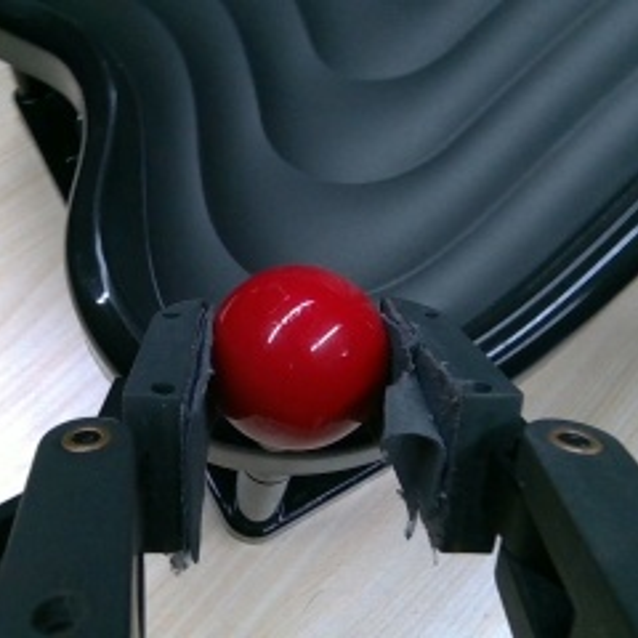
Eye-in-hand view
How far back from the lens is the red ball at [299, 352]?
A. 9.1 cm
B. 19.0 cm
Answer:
A
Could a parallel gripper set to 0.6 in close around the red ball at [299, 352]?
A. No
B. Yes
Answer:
A
